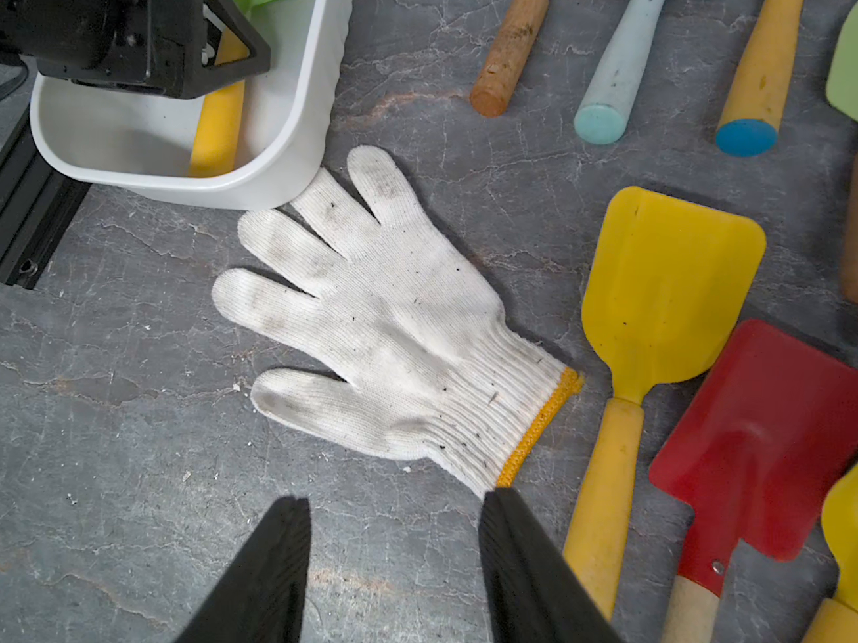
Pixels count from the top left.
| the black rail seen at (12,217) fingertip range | 34 centimeters |
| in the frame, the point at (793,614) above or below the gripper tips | below |
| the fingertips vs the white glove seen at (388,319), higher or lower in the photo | lower |
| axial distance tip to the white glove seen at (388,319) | 15 centimeters |
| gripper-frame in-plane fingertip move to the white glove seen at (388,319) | left 1 centimeter and down 5 centimeters |
